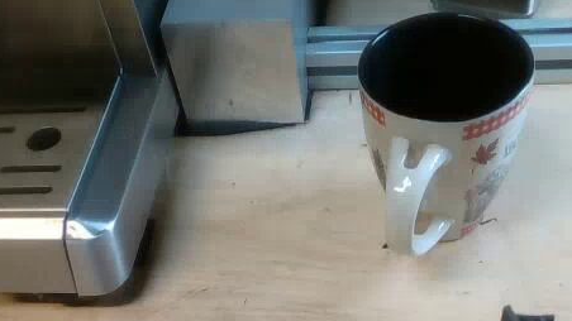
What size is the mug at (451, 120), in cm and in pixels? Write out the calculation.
Actual size: about 11.5 cm
Edge pixels: (438, 13), (466, 232)
Size in the image = sqrt((466 - 438)^2 + (232 - 13)^2) = 221 px
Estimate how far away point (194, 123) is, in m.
0.50
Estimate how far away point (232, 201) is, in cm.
46.4
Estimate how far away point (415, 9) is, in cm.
56.9
